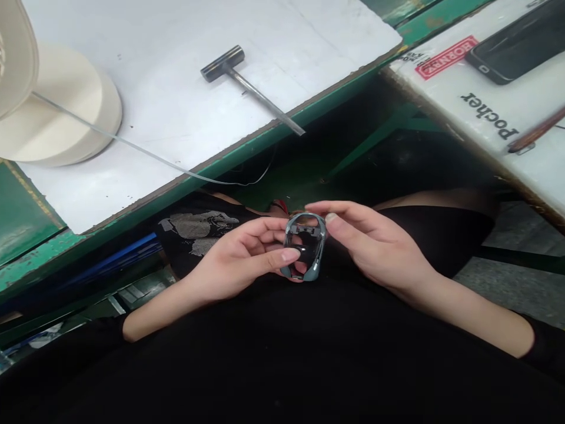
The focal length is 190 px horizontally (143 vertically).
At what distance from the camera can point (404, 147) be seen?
1058 mm

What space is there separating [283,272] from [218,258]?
0.078m

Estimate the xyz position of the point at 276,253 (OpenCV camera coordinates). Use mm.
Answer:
(-8, 57, 194)

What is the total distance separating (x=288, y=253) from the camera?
0.194 meters

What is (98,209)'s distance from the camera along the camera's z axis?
0.262m

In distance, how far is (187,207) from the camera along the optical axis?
441 mm

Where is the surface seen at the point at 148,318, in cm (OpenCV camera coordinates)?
(-16.2, 17.0, 20.6)

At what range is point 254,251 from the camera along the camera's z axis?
235 mm

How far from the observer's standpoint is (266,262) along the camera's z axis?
189 millimetres

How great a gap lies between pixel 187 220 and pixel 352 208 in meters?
0.366

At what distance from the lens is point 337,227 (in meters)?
0.193

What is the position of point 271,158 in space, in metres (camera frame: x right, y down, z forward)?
(-0.044, -0.263, 0.694)

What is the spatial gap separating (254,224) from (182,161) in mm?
167

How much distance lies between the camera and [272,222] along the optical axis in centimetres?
22.4

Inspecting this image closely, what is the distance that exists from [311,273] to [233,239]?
4.00 inches

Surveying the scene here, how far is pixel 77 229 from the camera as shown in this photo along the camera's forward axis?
0.857 ft

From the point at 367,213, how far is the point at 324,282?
0.123 metres

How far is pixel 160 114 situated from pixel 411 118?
0.420m
